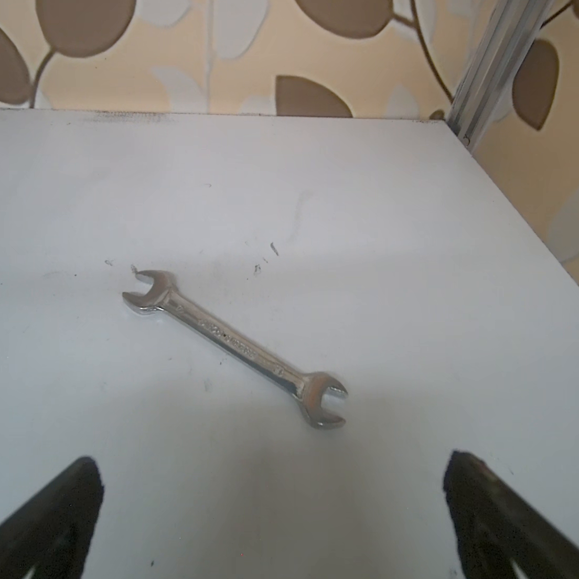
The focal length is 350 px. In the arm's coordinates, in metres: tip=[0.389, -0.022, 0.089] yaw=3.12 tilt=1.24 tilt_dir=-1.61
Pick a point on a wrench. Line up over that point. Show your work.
Wrench: at (308, 385)
Spot straight below the gripper: (251, 542)
Gap right in the picture ≈ 0.027 m
Gap up in the picture ≈ 0.064 m
Picture right, in the arm's axes = (cos(yaw), sin(yaw)) = (cos(3.12), sin(3.12)) = (-1.000, 0.022)
Picture up, in the arm's axes = (-sin(yaw), cos(yaw)) = (-0.022, -1.000)
Move = gap right × picture right + gap up × picture up = 0.027 × (-1.000, 0.022) + 0.064 × (-0.022, -1.000) = (-0.028, -0.063) m
Goal = tip + move = (0.389, -0.022) + (-0.028, -0.063) = (0.361, -0.085) m
Length of the move = √((-0.028)² + (-0.063)²) = 0.069 m
Lined up before moving (within 0.02 m)? 0.069 ≥ 0.02, so no
